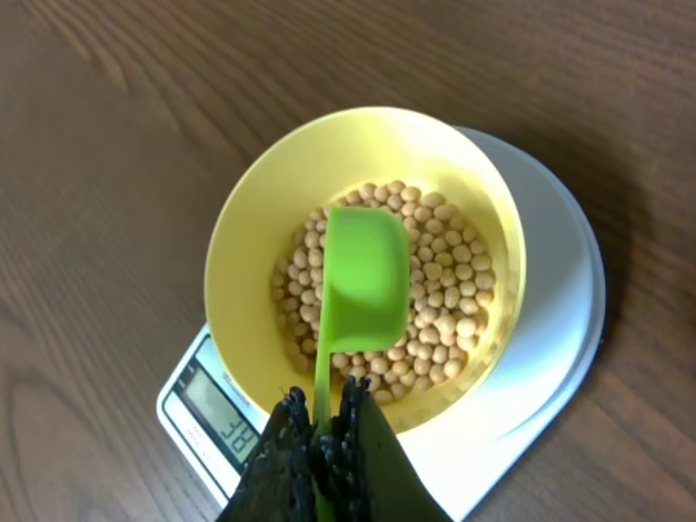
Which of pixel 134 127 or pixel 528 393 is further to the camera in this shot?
pixel 134 127

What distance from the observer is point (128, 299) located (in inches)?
12.45

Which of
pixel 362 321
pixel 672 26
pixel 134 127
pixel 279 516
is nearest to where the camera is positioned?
pixel 279 516

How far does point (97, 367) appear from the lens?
31.3 centimetres

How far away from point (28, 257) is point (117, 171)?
0.330 ft

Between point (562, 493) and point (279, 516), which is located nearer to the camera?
point (279, 516)

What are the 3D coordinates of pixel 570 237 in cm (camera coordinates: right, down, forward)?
(8.3, -0.9, 19.4)

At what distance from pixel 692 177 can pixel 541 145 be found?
6.1 centimetres

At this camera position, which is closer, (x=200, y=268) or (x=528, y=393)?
(x=528, y=393)

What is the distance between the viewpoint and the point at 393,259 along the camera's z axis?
0.13 metres

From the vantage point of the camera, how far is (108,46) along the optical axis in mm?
380

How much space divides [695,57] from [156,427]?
0.33 m

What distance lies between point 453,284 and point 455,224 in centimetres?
2.4

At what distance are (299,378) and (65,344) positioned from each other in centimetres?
21.5

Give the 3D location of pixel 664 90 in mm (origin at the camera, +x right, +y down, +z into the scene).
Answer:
(140, -76, 230)

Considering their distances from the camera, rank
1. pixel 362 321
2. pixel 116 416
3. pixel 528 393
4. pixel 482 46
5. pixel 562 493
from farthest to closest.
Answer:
pixel 116 416, pixel 482 46, pixel 562 493, pixel 528 393, pixel 362 321

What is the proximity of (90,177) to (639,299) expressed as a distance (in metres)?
0.35

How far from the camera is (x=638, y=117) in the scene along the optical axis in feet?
0.76

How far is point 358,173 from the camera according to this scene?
0.21 metres

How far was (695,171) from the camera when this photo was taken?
0.22 metres

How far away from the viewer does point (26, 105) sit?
405 mm

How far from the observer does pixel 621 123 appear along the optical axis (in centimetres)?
23.3

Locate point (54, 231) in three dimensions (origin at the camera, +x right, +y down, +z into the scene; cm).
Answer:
(-21.9, -2.2, 35.6)
